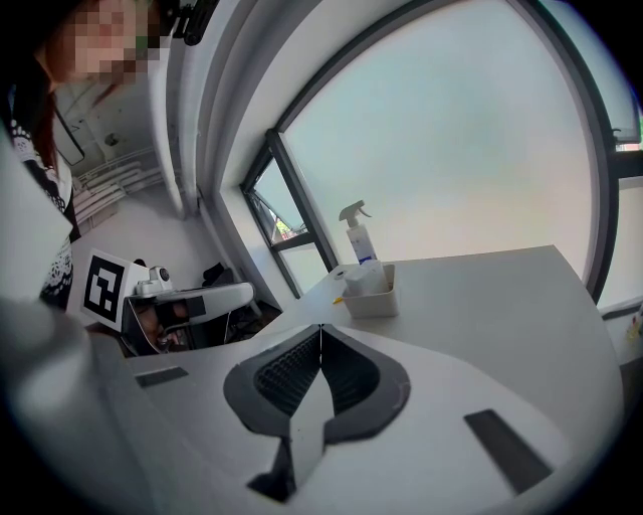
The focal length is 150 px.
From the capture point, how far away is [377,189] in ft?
2.546

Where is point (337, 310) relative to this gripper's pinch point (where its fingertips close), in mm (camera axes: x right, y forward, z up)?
(50, 316, -111)

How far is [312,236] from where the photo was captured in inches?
46.24

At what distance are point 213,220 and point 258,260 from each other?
1.042 m

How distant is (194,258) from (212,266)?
32.2 cm

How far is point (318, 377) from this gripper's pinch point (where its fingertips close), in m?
0.228

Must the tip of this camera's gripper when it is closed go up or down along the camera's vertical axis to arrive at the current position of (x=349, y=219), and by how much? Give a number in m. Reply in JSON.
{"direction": "up", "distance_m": 0.154}

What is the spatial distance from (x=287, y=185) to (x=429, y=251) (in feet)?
3.451

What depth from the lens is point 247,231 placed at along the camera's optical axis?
165.3 centimetres

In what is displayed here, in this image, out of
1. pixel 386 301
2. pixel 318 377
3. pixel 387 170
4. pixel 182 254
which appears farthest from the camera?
pixel 182 254

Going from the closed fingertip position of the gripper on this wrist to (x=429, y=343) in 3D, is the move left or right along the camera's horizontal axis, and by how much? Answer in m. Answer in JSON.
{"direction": "right", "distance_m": 0.192}

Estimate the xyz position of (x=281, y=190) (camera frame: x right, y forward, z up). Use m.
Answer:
(-0.398, 1.414, 0.623)

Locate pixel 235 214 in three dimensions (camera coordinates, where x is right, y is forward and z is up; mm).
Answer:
(-988, 1572, 443)

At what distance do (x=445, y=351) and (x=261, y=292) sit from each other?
2.328 metres

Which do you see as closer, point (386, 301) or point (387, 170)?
point (386, 301)

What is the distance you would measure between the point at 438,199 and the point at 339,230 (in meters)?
0.679

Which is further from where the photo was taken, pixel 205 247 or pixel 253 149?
pixel 205 247

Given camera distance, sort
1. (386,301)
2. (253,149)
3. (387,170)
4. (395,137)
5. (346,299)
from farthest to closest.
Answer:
(253,149) > (387,170) > (395,137) > (346,299) > (386,301)

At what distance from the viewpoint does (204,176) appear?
4.543 ft

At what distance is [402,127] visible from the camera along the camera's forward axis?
0.533 m

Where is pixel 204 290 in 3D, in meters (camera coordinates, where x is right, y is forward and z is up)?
(-0.110, 0.120, -0.034)

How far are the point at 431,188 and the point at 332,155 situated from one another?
602 mm

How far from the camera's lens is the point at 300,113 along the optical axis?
2.635 ft

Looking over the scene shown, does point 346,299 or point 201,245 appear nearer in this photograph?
point 346,299

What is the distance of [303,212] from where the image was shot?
1109 millimetres

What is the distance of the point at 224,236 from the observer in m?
2.022

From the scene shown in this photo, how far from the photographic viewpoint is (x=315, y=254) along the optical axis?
1385mm
